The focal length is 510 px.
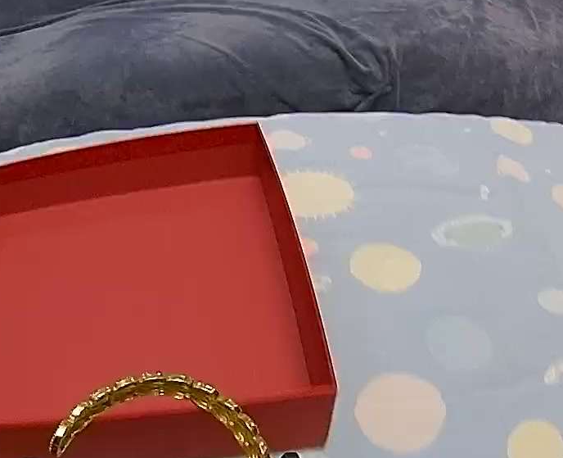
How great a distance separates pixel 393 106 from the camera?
0.922 metres

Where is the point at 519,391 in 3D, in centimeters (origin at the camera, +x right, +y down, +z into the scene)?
(13.8, 8.0, 25.4)

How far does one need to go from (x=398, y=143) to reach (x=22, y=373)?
36.5 cm

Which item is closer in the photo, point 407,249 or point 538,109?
point 407,249

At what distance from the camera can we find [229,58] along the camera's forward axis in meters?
0.865

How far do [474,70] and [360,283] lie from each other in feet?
2.503

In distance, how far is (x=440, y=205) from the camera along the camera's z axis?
385 millimetres

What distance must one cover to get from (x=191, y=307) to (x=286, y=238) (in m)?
0.071

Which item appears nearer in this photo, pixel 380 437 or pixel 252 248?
pixel 380 437

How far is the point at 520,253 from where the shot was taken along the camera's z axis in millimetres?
344

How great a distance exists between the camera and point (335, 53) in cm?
88.9

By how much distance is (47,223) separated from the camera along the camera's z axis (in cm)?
37.2

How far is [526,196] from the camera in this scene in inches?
15.84

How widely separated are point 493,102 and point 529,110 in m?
0.092

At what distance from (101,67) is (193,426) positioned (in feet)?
2.628

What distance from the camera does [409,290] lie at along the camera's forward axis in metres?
0.313

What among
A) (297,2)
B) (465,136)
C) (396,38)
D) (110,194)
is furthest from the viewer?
(297,2)

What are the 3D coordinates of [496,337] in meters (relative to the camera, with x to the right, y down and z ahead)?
(0.132, 0.057, 0.283)

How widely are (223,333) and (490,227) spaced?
0.724ft

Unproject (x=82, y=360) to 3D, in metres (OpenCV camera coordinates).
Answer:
(-0.113, 0.074, 0.266)

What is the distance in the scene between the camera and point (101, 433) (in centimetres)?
19.4

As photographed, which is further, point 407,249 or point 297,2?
point 297,2

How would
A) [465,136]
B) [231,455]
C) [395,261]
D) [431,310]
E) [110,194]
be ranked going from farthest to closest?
[465,136] → [110,194] → [395,261] → [431,310] → [231,455]
